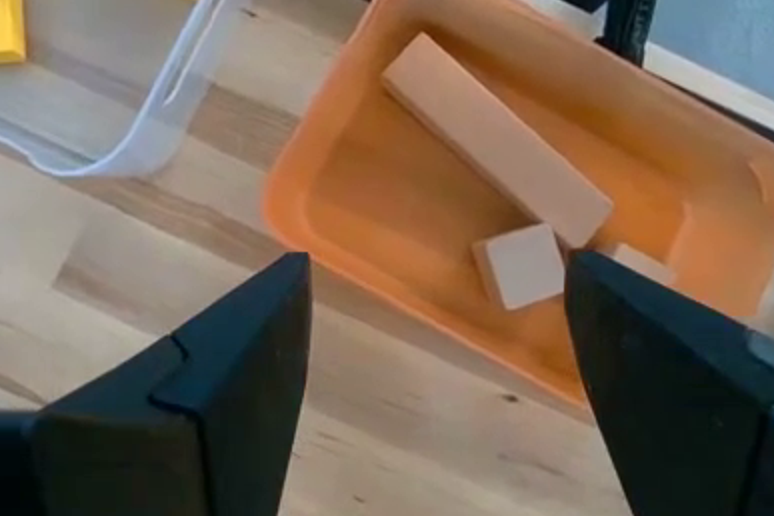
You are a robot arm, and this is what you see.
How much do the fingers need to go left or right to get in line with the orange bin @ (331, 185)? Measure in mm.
Left by 37 mm
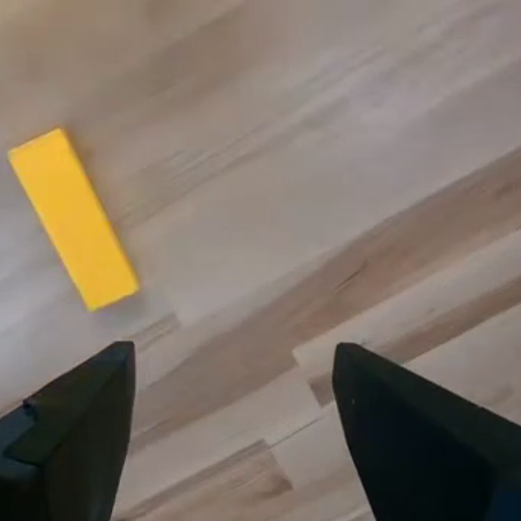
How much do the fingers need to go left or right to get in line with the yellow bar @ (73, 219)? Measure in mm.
Left by 73 mm
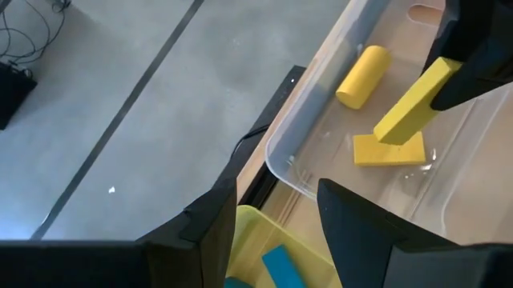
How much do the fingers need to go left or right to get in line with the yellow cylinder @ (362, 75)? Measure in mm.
Right by 93 mm
